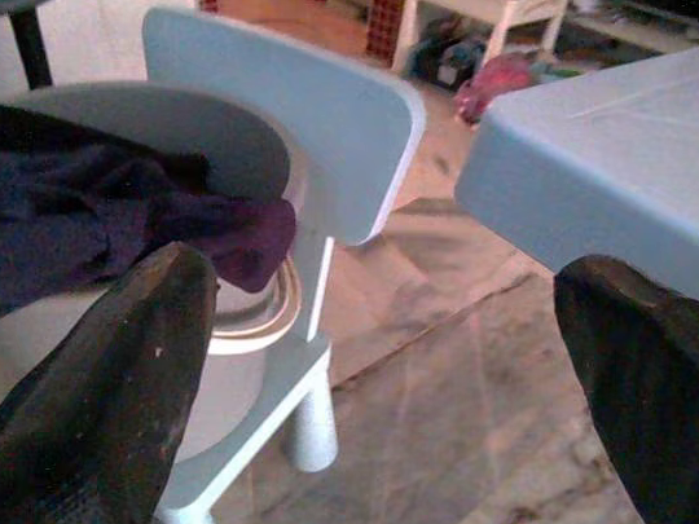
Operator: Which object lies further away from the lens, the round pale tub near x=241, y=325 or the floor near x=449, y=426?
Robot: the floor
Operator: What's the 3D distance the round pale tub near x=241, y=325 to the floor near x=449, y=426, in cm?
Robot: roughly 69 centimetres
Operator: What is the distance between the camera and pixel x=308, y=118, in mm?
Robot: roughly 561 millimetres
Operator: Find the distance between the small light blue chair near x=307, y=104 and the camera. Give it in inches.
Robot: roughly 22 inches
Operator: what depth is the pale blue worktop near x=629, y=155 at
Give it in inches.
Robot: roughly 8 inches
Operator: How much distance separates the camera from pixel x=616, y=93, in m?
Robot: roughly 0.25 metres
